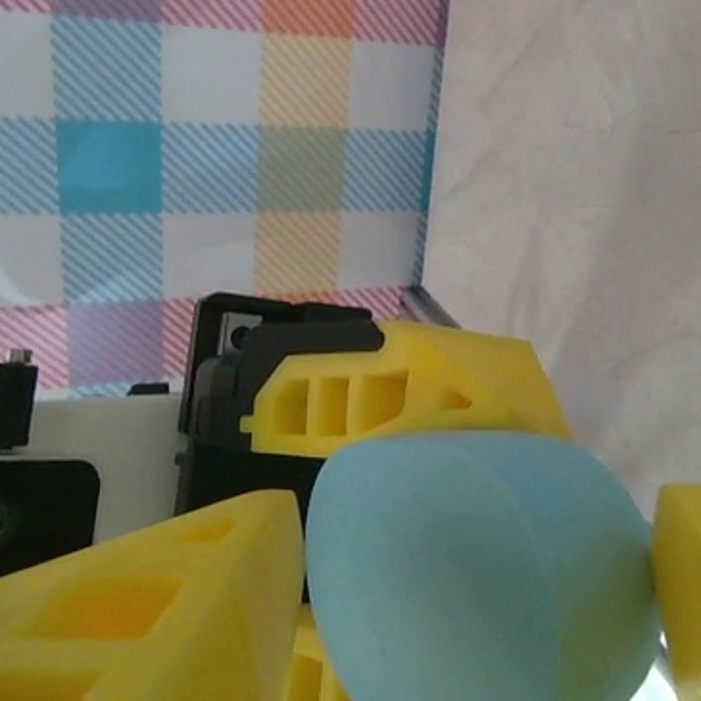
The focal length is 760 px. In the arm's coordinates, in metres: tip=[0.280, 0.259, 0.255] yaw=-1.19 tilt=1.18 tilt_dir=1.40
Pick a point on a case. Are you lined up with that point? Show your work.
Case: pixel (483, 567)
Where the gripper would land, going straight down: (473, 527)
Offset right in the picture ≈ 0.004 m
Offset up in the picture ≈ -0.003 m
Picture right, in the arm's axes = (cos(yaw), sin(yaw)) = (cos(-1.19), sin(-1.19)) = (0.372, -0.928)
Picture up, in the arm's axes = (-sin(yaw), cos(yaw)) = (0.928, 0.372)
Move = offset right × picture right + offset up × picture up = 0.004 × (0.372, -0.928) + (-0.003) × (0.928, 0.372) = (-0.001, -0.005) m
Target = tip + move = (0.280, 0.259) + (-0.001, -0.005) = (0.279, 0.254) m
Length of the move = √((-0.001)² + (-0.005)²) = 0.005 m
Lined up (within 0.02 m)? 0.005 < 0.02, so yes
